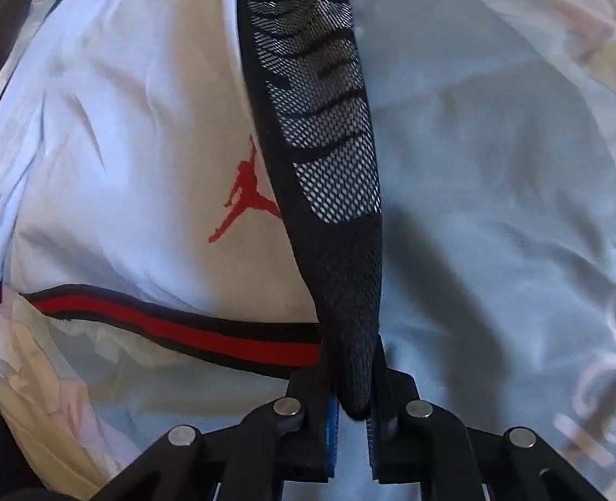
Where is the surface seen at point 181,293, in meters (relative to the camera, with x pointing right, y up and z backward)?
(-0.070, -0.023, -0.174)

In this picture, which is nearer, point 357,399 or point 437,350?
point 357,399

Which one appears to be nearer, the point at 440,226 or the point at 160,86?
the point at 440,226

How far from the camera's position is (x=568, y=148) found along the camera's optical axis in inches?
4.13

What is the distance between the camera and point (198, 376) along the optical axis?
0.169 meters

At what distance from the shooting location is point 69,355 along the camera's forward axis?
206mm

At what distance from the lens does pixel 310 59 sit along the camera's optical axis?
16.1 cm

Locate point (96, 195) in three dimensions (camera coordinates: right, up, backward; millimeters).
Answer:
(-158, 40, -209)

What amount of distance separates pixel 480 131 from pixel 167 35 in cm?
25.4

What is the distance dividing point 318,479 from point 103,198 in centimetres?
22.5

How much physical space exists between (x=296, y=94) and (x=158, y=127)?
0.361ft

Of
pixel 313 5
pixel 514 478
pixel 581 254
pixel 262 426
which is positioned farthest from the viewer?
pixel 313 5

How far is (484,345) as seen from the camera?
0.391ft

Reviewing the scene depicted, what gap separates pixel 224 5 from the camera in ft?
0.678

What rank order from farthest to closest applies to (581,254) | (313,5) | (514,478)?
(313,5), (581,254), (514,478)

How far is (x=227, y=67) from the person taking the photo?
0.639ft

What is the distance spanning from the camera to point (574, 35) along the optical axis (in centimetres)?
10.7

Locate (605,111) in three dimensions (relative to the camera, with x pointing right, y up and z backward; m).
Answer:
(0.135, 0.066, -0.098)

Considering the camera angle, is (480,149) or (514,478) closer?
(514,478)

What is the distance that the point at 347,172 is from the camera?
0.136 m

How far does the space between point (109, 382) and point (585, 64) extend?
1.114 feet

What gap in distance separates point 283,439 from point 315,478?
0.013m

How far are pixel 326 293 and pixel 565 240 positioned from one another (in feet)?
0.333
